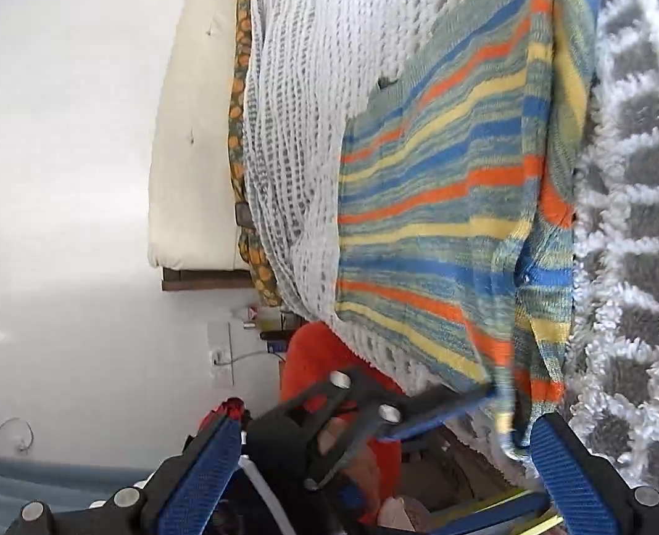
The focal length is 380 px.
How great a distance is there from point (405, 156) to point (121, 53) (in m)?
1.474

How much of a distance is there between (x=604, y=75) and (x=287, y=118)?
875 mm

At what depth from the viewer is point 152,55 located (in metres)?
1.222

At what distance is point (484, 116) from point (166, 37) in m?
1.513

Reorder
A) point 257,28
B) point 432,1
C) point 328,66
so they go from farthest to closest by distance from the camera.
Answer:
point 257,28, point 328,66, point 432,1

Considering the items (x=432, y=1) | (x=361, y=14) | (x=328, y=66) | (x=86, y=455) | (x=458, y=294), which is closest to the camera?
(x=458, y=294)

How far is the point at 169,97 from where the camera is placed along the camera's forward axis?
1.184 meters

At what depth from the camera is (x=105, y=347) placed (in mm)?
1362

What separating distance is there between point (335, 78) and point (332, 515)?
716mm

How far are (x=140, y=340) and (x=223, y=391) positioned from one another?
40.6 cm

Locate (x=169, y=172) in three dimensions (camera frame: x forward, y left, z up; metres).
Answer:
(1.208, 0.553, 0.332)

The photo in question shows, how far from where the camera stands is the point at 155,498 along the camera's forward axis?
65 mm

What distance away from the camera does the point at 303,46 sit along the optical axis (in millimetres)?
850

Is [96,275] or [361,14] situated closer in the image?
[361,14]

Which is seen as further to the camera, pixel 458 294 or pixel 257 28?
pixel 257 28

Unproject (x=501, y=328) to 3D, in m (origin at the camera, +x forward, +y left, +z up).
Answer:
(0.192, -0.094, -0.033)

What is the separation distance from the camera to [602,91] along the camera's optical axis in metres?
0.129

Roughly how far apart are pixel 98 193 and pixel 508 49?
1478 millimetres

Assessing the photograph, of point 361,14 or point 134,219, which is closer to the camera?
point 361,14

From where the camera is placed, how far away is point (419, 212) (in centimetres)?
32.2

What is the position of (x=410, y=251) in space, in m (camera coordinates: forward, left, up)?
(0.337, -0.072, 0.015)

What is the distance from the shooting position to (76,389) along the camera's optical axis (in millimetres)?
1350

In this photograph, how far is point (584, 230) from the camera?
143mm
